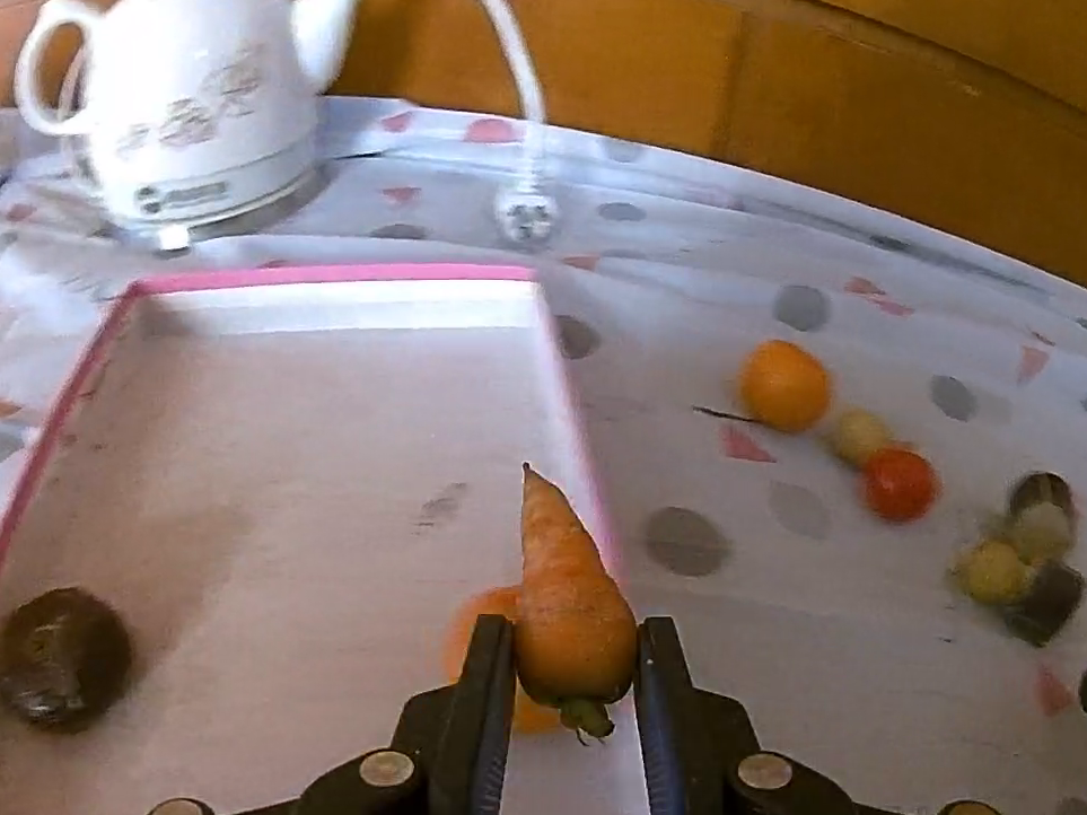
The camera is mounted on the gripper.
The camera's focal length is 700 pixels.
* **the orange at (786, 386) physical width:** 4.1 centimeters
* **shallower of the shallow pink-rimmed tray at (278, 463) and the carrot at (578, 631):** the carrot
* **3D dist the white floral kettle at (209, 70) to the dark round fruit at (64, 646):** 29.4 centimeters
* **the dark round fruit at (64, 646) distance to camera:** 14.5 centimeters
